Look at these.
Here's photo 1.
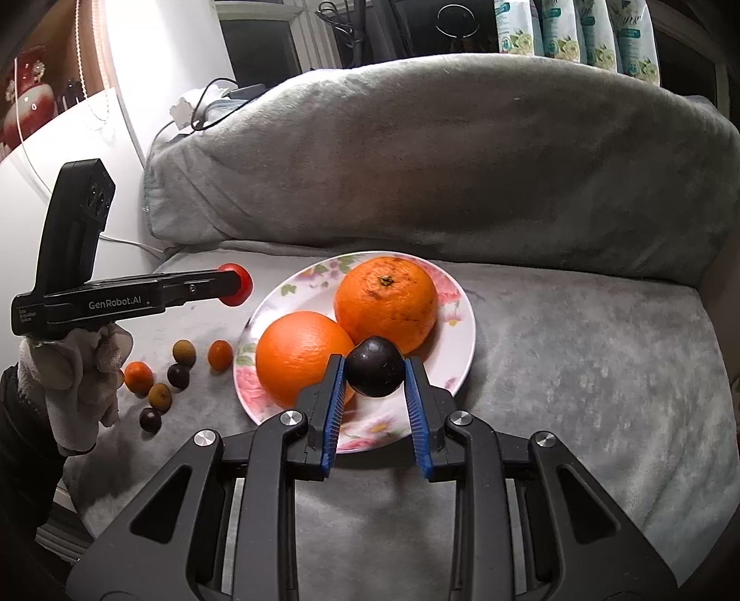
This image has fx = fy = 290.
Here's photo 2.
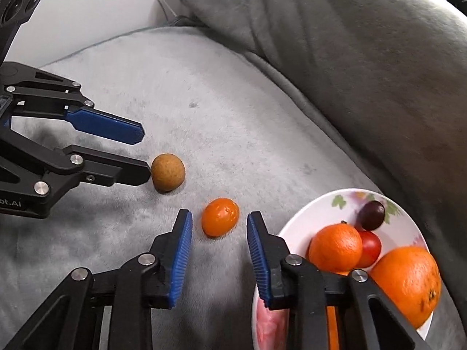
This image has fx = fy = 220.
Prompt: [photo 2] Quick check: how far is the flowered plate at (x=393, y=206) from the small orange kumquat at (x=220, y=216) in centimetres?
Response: 15.2 cm or so.

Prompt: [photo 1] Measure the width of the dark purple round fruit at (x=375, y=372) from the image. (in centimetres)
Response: About 2.6 cm, judging by the image.

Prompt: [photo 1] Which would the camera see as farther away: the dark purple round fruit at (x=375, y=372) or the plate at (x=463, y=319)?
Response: The plate is farther.

